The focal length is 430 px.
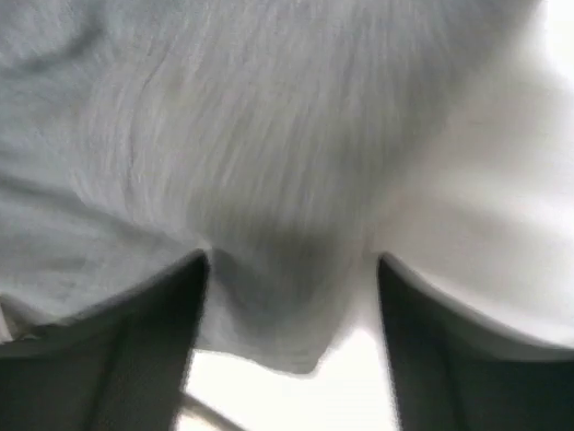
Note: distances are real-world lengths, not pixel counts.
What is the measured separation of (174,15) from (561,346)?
22.4 cm

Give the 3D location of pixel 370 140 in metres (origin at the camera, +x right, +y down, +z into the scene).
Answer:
(0.029, -0.026, 0.148)

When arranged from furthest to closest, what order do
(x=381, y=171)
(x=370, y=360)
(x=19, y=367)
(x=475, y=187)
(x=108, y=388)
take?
(x=370, y=360)
(x=475, y=187)
(x=381, y=171)
(x=108, y=388)
(x=19, y=367)

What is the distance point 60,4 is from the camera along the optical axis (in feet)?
0.634

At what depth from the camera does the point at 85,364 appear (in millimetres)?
71

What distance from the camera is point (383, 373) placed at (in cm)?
25.3

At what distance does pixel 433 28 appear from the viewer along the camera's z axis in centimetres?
13.7

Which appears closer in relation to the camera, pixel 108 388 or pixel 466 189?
pixel 108 388

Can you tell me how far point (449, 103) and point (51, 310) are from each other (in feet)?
0.679

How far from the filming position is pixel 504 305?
197 millimetres

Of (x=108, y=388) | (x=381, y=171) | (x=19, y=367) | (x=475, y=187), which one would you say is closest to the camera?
(x=19, y=367)

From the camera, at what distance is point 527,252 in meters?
0.181

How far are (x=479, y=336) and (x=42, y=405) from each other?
70 millimetres

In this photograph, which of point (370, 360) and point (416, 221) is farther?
point (370, 360)

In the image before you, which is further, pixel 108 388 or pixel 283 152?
pixel 283 152

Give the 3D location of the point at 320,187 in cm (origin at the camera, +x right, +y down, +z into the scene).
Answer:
(1.2, -1.0, 15.2)

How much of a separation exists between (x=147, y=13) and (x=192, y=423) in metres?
0.351

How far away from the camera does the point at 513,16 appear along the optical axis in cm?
13.6

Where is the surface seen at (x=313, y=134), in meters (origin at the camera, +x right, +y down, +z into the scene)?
(0.010, -0.029, 0.154)

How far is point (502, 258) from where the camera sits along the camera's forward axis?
188 millimetres

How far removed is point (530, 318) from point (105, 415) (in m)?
0.186

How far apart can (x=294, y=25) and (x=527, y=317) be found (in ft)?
0.541

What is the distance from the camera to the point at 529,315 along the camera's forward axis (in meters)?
0.193
